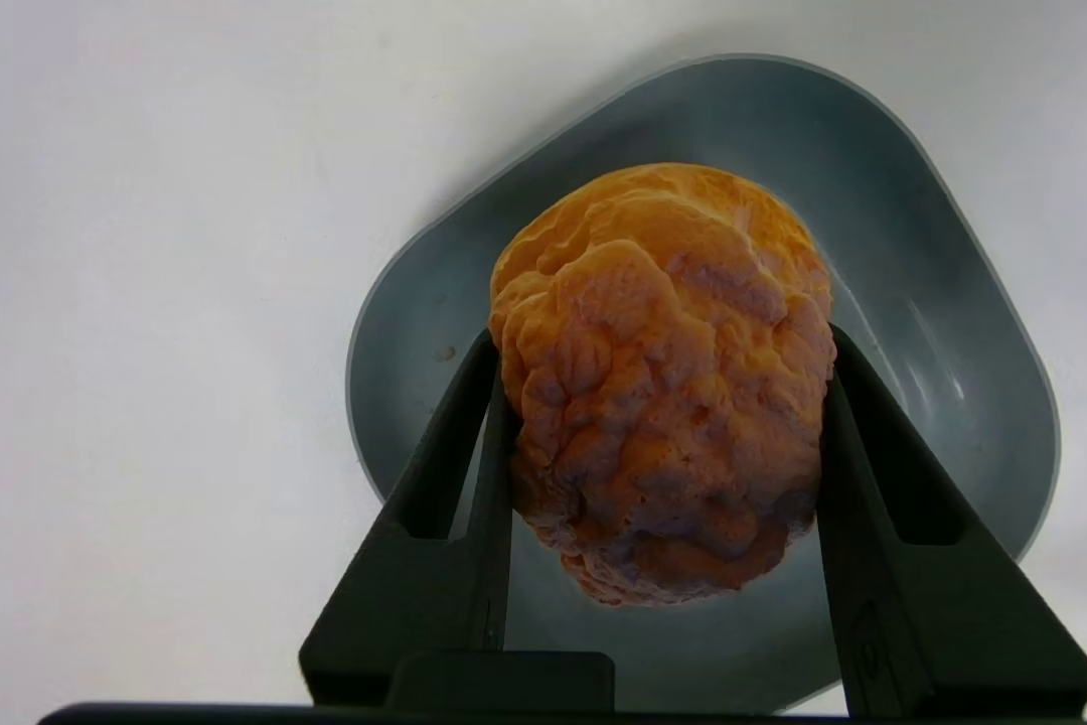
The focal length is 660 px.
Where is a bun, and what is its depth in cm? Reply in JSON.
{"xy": [663, 383], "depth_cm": 9.4}
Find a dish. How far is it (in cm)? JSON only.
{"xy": [920, 253], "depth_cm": 14.8}
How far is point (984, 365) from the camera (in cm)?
15.1
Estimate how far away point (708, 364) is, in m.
0.095
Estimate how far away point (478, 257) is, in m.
0.157
